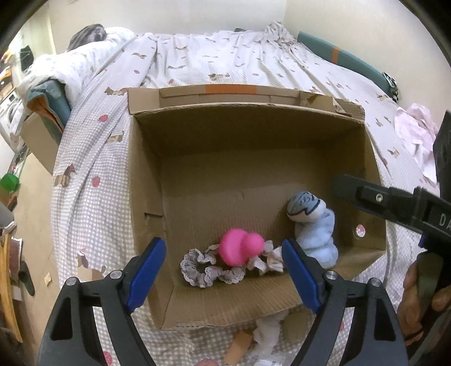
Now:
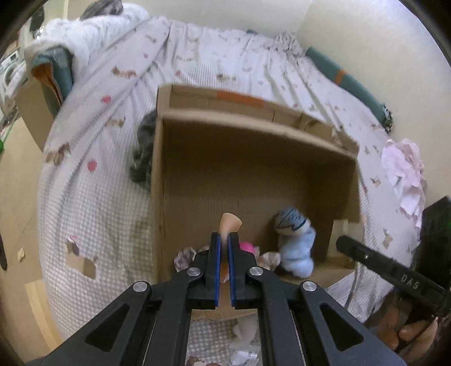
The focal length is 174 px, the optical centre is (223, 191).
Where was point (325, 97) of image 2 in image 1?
[326, 77]
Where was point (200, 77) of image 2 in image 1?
[193, 81]
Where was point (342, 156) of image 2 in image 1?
[348, 123]
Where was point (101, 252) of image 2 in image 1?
[109, 263]
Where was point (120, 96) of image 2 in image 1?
[117, 113]
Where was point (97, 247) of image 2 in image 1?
[104, 257]
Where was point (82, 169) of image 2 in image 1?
[87, 186]
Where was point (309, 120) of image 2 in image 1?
[308, 96]
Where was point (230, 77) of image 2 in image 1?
[223, 75]
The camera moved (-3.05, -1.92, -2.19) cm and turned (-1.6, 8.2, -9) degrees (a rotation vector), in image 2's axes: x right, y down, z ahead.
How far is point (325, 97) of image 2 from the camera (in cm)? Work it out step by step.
Same point in image 1: (326, 77)
Lens distortion: too large to triangulate
Depth ≈ 70.9 cm
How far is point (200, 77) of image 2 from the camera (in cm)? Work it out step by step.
Same point in image 1: (193, 81)
Lens distortion: too large to triangulate
Depth ≈ 50.4 cm
